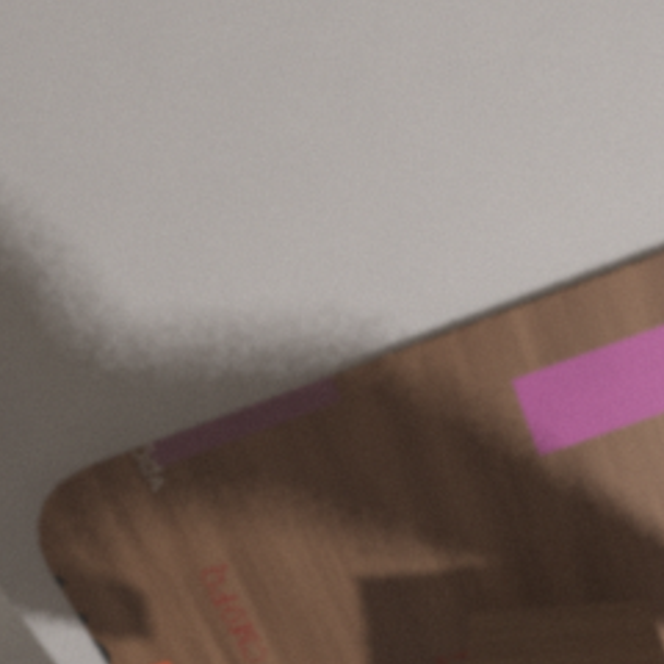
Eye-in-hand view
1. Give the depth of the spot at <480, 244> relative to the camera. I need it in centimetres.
14.2 cm
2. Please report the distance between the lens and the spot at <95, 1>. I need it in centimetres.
14.8 cm
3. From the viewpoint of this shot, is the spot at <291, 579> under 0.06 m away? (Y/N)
N
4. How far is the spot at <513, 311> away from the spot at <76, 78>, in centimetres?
7.6 cm
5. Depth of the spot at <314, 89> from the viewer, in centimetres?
14.4 cm
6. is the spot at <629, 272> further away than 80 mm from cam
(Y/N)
Y
